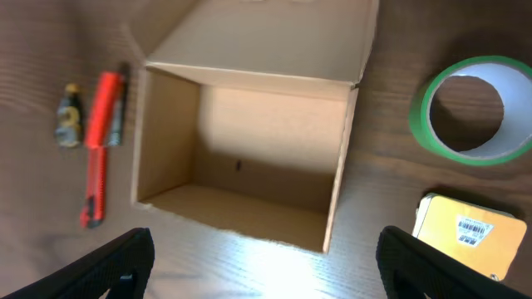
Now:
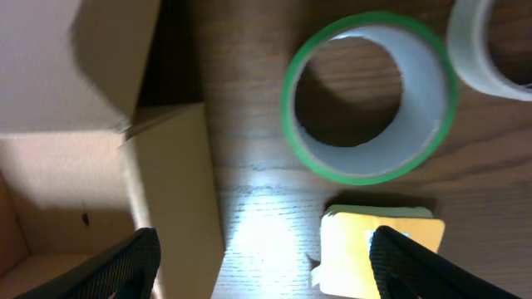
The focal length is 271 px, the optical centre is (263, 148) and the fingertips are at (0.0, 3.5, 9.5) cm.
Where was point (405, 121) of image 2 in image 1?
[504, 136]
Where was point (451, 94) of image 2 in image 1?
out of view
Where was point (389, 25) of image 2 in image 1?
[506, 65]
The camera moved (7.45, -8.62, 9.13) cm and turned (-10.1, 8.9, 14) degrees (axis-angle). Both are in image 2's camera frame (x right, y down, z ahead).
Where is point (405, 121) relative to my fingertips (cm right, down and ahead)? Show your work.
Same point in image 1: (504, 136)
Lens distortion: small
With the camera's turn undone = (504, 136) rotated by (10.1, -8.9, -14) degrees = (431, 42)
Disparity in y = 42 − 121 = -79 px
Pixels from centre = 42 − 148 = -106 px
Depth = (focal length × move down − pixels from centre × move ahead) / disparity = (271 × (-8.62) − (-106) × 9.13) / (-79) = (-2336.02 − (-967.78)) / (-79) = -1368.24 / (-79) = 17.3 cm
Right of the camera = (x − centre x) × depth / focal length = (405 − 263) × 17.3 / 271 = 9.1 cm
Down from the camera = (y − centre y) × depth / focal length = (121 − 148) × 17.3 / 271 = -1.7 cm
Offset = (right, down, depth) − fingertips = (9.1, -1.7, 17.3) − (0.0, 3.5, 9.5) = (9.1, -5.2, 7.8) cm
Would closing now pinch that exact spot? no
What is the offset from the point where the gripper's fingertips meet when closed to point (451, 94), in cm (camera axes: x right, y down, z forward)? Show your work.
Same point in image 1: out of view, so can't triangulate
Estimated depth ≈ 13.2 cm
Right of the camera ≈ 9.3 cm
Down from the camera ≈ -2.7 cm
Offset = (right, down, depth) − fingertips = (9.3, -2.7, 13.2) − (0.0, 3.5, 9.5) = (9.3, -6.2, 3.7) cm
Would closing now pinch that exact spot? no
